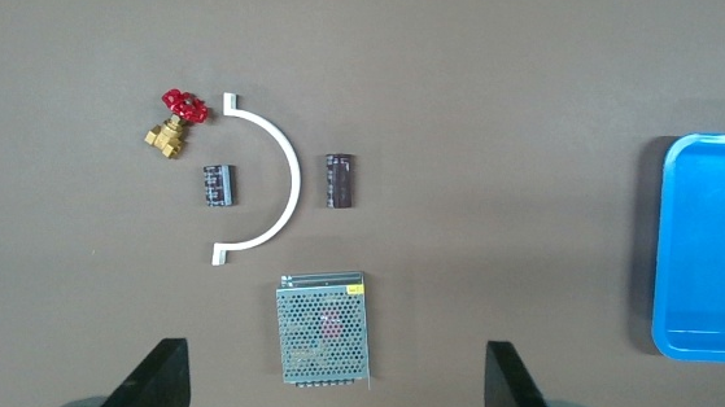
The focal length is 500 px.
[request] Tool tip moves 30cm along its heading. Still short of the metal box at pixel [322, 320] afterwards?
[reply] Yes
[request] Determine the left-right offset of the metal box at pixel [322, 320] from the fingertips.
[reply] Left 4.3cm
